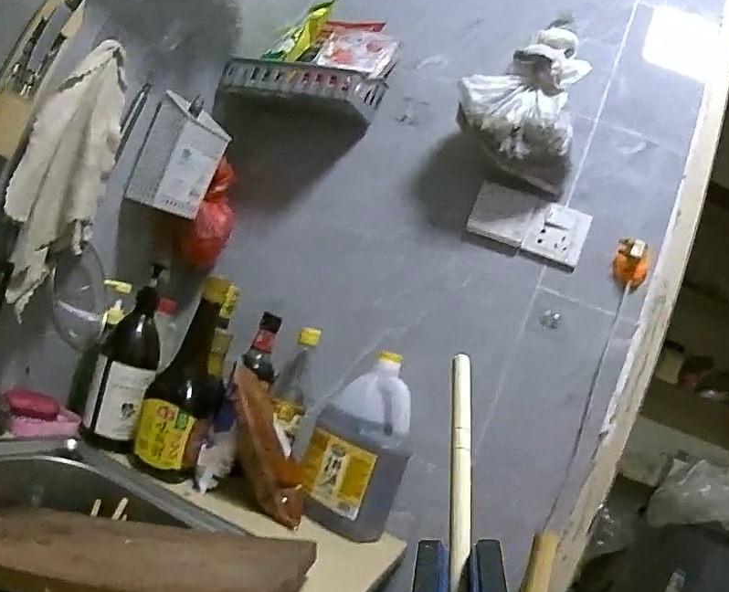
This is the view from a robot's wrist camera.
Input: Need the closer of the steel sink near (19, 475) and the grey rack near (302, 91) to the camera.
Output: the steel sink
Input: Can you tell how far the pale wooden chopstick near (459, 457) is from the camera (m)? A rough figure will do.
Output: 0.13 meters
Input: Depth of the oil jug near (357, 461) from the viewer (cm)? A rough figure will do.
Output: 70 centimeters
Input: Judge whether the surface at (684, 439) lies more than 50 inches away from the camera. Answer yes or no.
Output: yes
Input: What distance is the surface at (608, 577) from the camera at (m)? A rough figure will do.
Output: 1.40 meters
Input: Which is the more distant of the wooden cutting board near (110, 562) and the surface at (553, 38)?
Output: the surface at (553, 38)
